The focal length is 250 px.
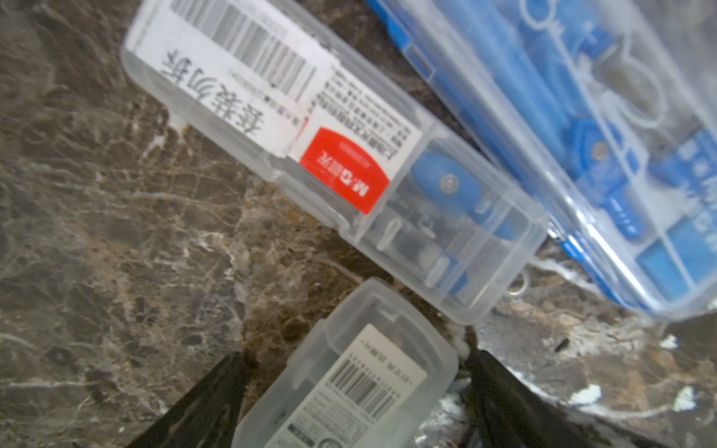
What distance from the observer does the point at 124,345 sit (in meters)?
0.096

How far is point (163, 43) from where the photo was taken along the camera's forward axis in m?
0.065

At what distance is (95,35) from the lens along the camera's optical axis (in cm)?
8.1

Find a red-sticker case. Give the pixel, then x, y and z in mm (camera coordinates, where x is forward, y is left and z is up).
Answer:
(341, 170), at (70, 4, 14)

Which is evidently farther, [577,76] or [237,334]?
[237,334]

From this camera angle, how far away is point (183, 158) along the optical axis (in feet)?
0.283

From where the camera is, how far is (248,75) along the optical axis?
6.6cm

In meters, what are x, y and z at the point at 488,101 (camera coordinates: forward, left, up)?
(0.070, -0.037, 0.032)

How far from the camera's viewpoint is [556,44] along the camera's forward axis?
0.219 ft

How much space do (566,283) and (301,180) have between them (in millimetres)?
100

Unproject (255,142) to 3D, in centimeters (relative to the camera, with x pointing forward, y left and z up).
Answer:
(6.9, 2.7, 2.1)

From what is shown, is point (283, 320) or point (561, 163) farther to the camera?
point (283, 320)

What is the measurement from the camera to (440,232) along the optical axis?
0.243 feet

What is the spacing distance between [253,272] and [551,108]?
10.5 cm

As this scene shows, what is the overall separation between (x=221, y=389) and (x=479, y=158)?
10.2 centimetres

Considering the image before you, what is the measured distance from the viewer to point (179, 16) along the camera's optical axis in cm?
6.4

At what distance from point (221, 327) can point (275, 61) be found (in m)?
0.087
